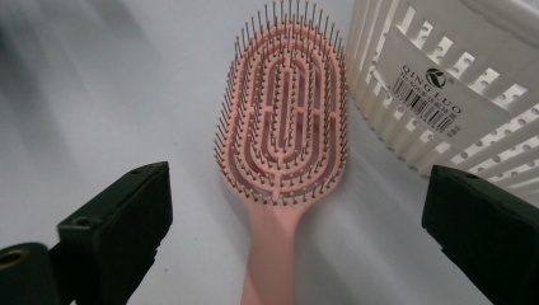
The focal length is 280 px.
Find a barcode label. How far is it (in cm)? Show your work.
Location: (429, 111)
Edges: (394, 86), (450, 125)
Apparent size = √((450 − 394)² + (125 − 86)²) = 68 px
Physical size ≈ 2.7 cm
Distance from the camera = focal length × physical size ÷ apparent size = 280 × 2.7 ÷ 68 = 11.1 cm
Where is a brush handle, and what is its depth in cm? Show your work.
Location: (270, 282)
Edges: (249, 254), (293, 258)
Apparent size = √((293 − 249)² + (258 − 254)²) = 44 px
Physical size ≈ 2.0 cm
Distance from the camera = focal length × physical size ÷ apparent size = 280 × 2.0 ÷ 44 = 12.7 cm
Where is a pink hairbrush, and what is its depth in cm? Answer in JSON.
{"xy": [281, 142], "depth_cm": 15.2}
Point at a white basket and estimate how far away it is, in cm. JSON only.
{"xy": [470, 38], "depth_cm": 7.9}
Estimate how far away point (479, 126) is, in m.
0.096
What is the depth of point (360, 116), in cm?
16.9
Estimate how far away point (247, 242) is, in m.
0.147
